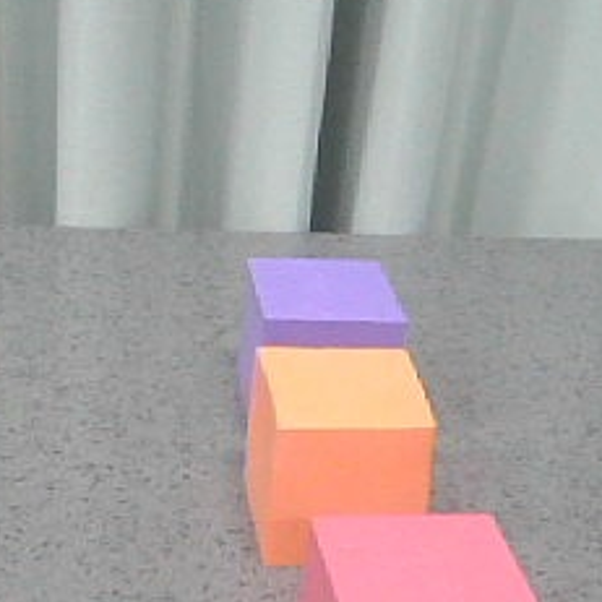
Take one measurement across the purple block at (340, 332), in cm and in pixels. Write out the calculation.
Physical size ≈ 6.8 cm
Edge pixels: (246, 332), (407, 332)
Size in pixels = 407 − 246 = 161 px
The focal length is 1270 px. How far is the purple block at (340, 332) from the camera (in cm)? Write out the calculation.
Depth = focal length × physical size ÷ size in pixels = 1270 × 6.8 ÷ 161 = 53.6 cm
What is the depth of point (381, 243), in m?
0.744
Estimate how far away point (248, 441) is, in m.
0.507
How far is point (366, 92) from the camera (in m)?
0.733
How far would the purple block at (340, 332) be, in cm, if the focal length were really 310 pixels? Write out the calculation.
Depth = focal length × physical size ÷ size in pixels = 310 × 6.8 ÷ 161 = 13.1 cm
